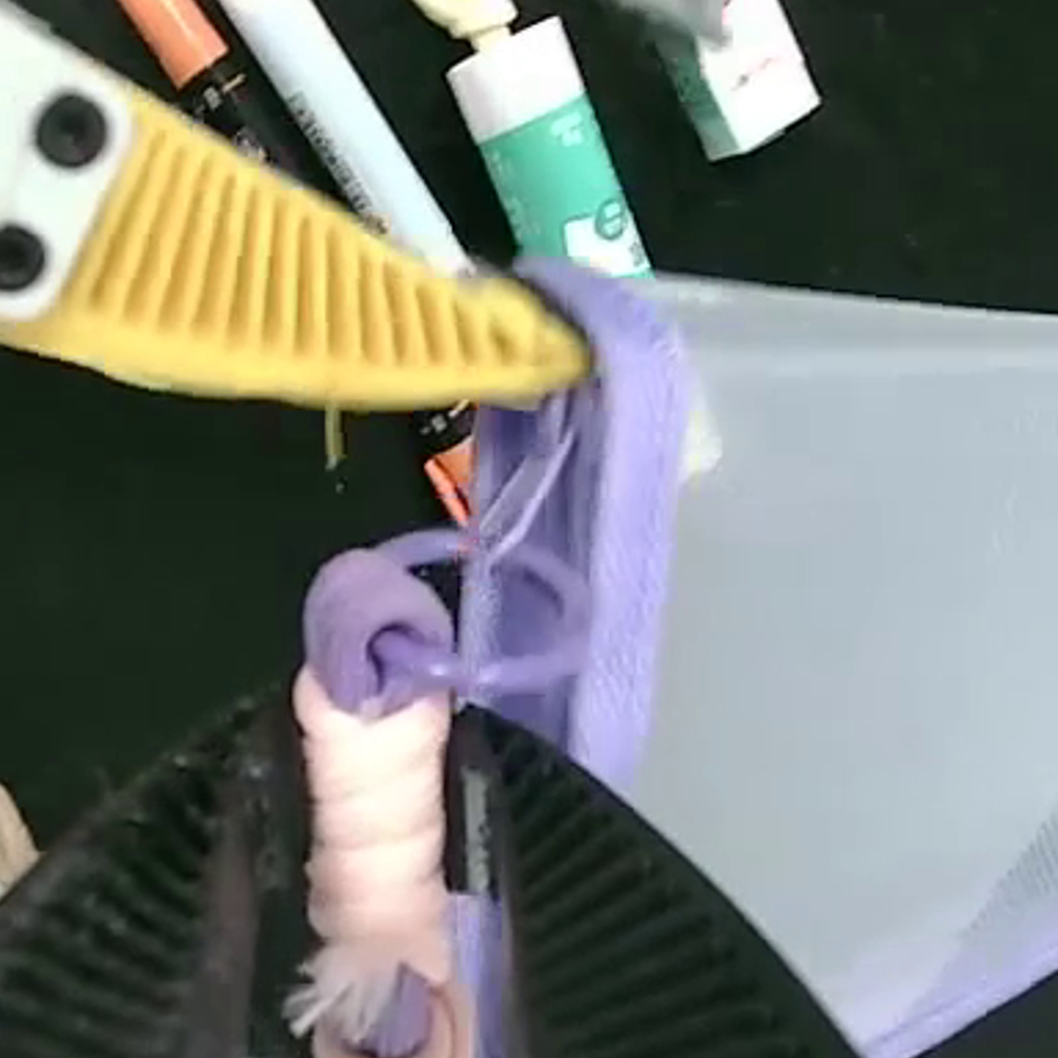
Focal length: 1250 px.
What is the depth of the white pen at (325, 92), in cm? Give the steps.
Actual span ≈ 1.3 cm
Endpoints: (294, 113), (356, 73)
Span in the image = √((356 − 294)² + (113 − 73)²) = 74 px
Distance from the camera = focal length × actual span ÷ span in the image = 1250 × 1.3 ÷ 74 = 22.0 cm
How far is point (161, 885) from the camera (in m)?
0.10
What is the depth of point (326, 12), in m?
0.22
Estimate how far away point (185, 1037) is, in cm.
8.9
